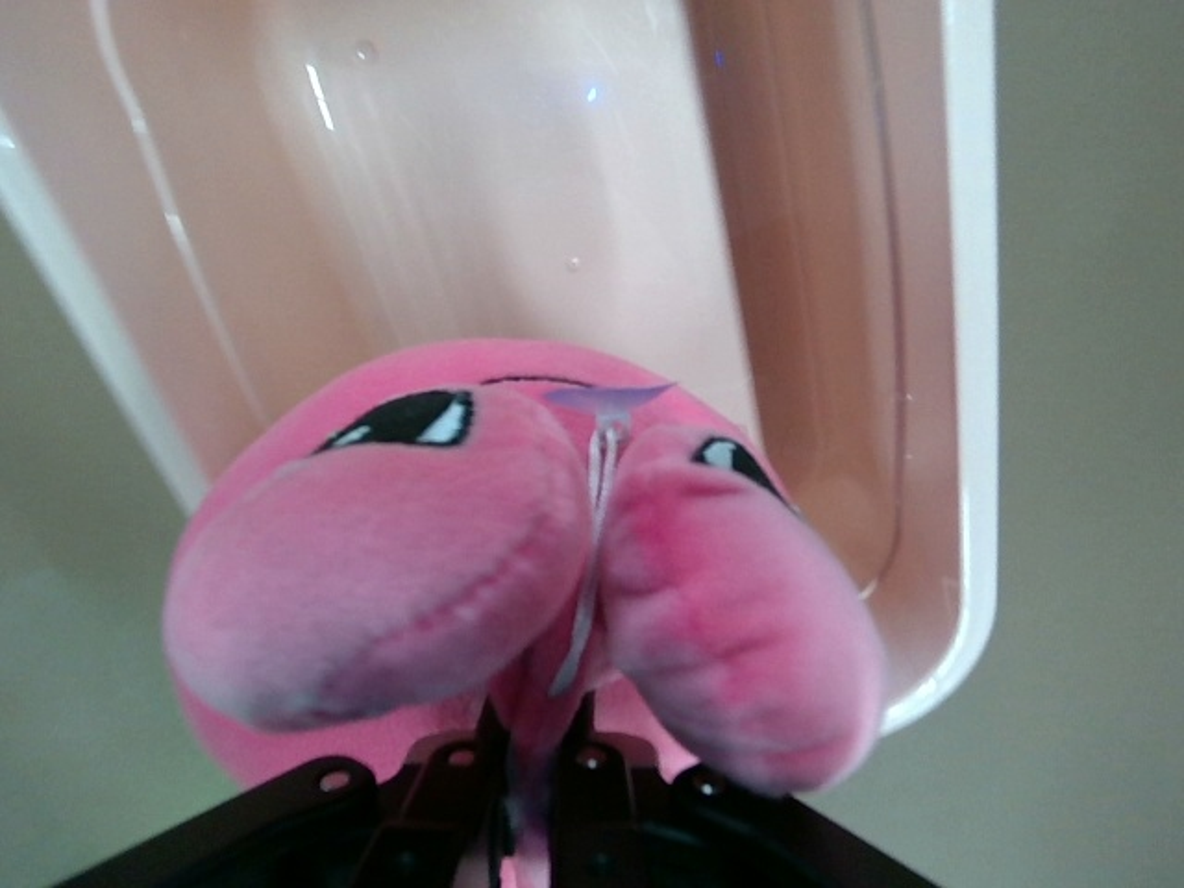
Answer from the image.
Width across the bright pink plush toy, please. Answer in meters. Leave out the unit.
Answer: 0.097
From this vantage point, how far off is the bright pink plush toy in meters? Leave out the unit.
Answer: 0.109
